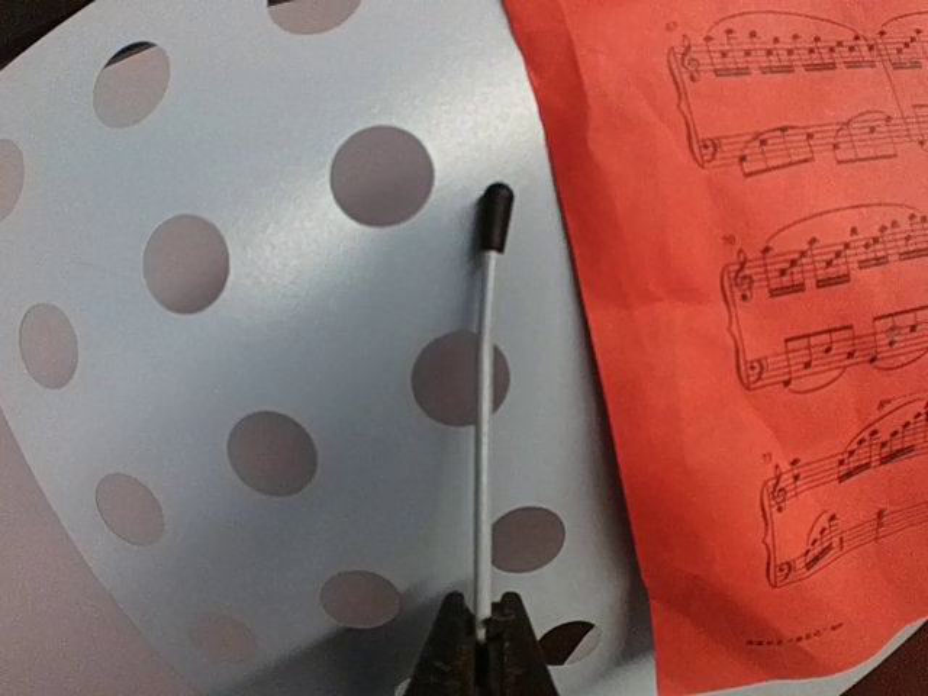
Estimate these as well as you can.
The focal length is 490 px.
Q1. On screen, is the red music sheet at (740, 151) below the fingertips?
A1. no

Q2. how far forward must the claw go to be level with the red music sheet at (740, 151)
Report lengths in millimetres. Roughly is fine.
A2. 36

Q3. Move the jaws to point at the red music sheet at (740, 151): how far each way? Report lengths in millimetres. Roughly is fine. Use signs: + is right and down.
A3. (55, -92)

